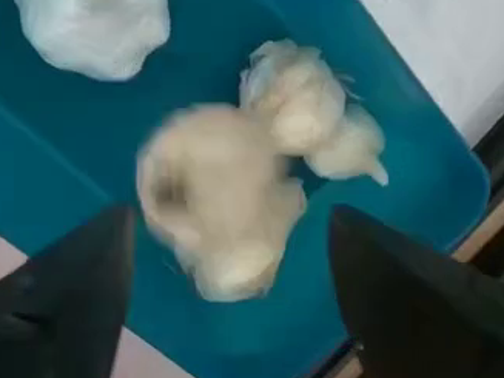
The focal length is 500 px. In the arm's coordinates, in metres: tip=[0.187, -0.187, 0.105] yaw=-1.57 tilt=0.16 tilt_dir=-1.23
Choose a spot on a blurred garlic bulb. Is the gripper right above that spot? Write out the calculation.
Blurred garlic bulb: pixel (218, 209)
Going straight down, the gripper lands at: (187, 127)
Error right in the picture ≈ 0.011 m
Error up in the picture ≈ -0.030 m
Picture right, in the arm's axes = (cos(yaw), sin(yaw)) = (cos(-1.57), sin(-1.57)) = (0.001, -1.000)
Picture up, in the arm's axes = (-sin(yaw), cos(yaw)) = (1.000, 0.001)
Move = error right × picture right + error up × picture up = 0.011 × (0.001, -1.000) + (-0.030) × (1.000, 0.001) = (-0.030, -0.011) m
New position = tip + move = (0.187, -0.187) + (-0.030, -0.011) = (0.157, -0.198) m
Length of the move = √((-0.030)² + (-0.011)²) = 0.032 m
Lined up (within 0.02 m)? 0.032 ≥ 0.02, so no
